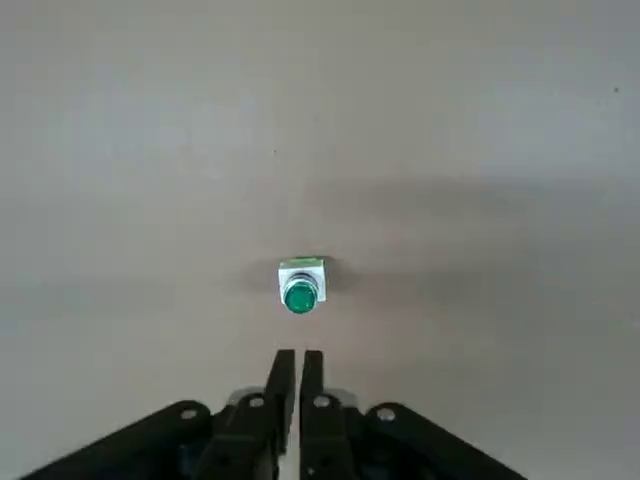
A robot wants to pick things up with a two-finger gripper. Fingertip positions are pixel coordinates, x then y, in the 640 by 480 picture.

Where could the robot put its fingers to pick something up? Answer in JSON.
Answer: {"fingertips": [[269, 286], [333, 280]]}

